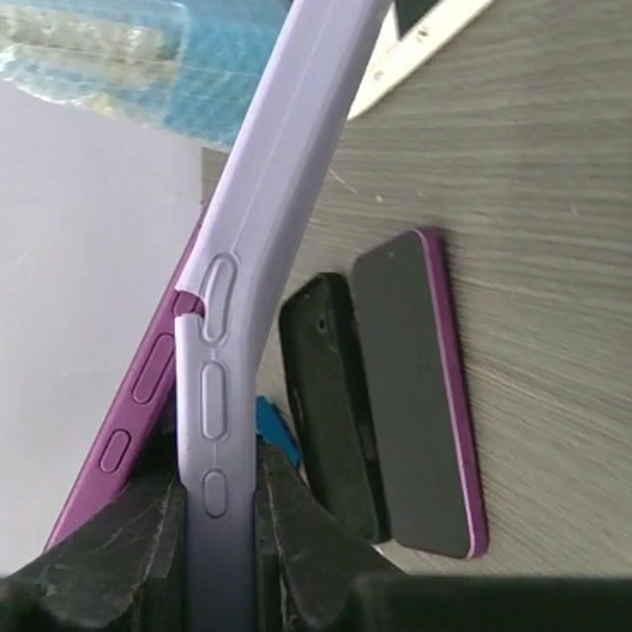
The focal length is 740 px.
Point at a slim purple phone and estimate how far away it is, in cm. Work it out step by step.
Pixel: (401, 280)
Edge pixels: (393, 239), (443, 554)
Size in the image = √((443 - 393)² + (554 - 239)²) = 319 px
True size ≈ 14.4 cm
Distance from the camera = focal length · true size / size in the image = 740 · 14.4 / 319 = 33.4 cm
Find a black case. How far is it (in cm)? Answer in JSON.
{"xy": [321, 360], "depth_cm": 43.3}
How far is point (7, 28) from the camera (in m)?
0.405
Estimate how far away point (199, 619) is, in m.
0.105
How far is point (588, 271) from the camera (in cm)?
24.8
